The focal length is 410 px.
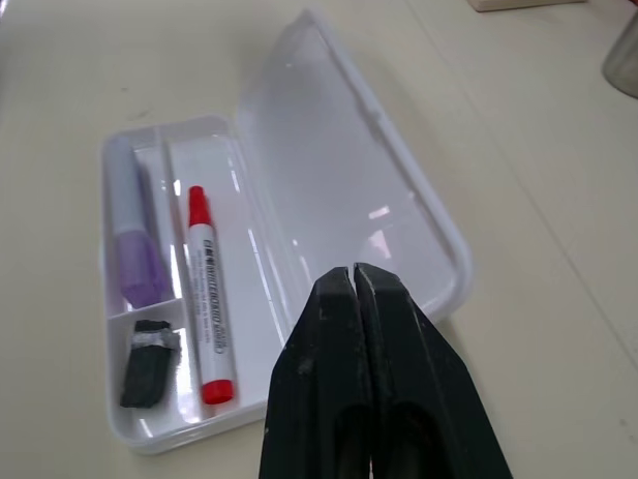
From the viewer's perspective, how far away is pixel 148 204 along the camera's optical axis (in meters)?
0.254

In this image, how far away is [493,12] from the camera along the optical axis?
0.420 metres

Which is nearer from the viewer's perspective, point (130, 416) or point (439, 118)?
point (130, 416)

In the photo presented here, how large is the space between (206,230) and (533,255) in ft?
0.677

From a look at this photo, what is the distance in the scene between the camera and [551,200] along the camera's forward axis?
290mm

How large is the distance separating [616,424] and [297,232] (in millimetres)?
197

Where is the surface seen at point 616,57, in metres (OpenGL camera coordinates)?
(0.259, 0.159, -0.351)

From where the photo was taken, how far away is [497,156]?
0.309 m

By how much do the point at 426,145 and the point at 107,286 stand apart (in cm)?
23.8

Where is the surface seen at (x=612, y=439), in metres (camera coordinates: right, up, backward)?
(0.150, -0.102, -0.207)

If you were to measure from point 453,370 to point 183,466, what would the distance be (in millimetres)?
166

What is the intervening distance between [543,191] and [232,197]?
0.727ft

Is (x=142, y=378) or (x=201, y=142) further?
(x=201, y=142)

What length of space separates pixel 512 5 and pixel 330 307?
46.9cm

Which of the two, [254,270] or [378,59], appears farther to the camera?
[378,59]

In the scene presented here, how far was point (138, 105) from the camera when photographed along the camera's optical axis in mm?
302

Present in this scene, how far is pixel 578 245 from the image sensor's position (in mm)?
270

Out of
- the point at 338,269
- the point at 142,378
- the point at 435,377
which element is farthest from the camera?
the point at 142,378

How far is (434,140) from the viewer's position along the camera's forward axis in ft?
1.024

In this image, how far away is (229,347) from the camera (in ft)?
0.687

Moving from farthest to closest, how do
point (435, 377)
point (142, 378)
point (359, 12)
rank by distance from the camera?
point (359, 12) → point (142, 378) → point (435, 377)

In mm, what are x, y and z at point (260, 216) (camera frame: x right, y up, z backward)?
(-37, 14, -256)

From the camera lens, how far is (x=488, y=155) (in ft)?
1.014
